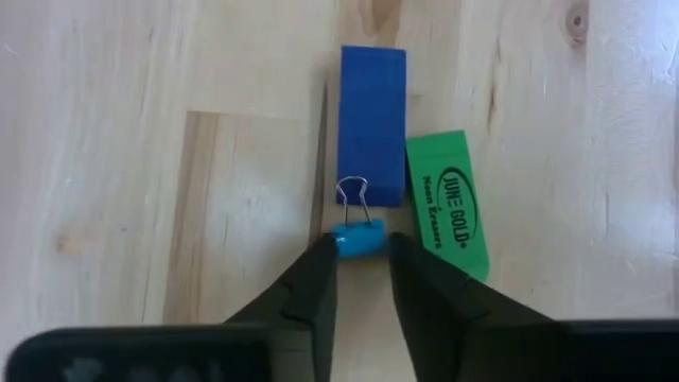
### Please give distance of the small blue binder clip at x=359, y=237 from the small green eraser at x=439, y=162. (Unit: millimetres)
32 millimetres.

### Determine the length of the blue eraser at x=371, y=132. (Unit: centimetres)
4.6 centimetres.

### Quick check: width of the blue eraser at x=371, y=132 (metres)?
0.019 metres.

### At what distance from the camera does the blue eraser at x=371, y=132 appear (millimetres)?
99 millimetres.

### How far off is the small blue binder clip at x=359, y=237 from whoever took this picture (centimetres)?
10.0 centimetres.

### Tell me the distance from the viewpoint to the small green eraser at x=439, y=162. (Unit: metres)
0.100 metres.

